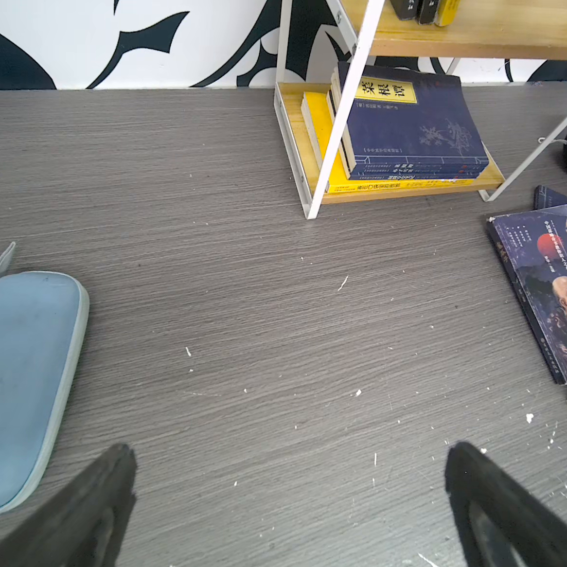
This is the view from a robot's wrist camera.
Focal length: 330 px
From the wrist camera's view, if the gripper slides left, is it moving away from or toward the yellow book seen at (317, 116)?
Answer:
Away from.
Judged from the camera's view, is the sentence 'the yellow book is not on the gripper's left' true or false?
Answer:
True.
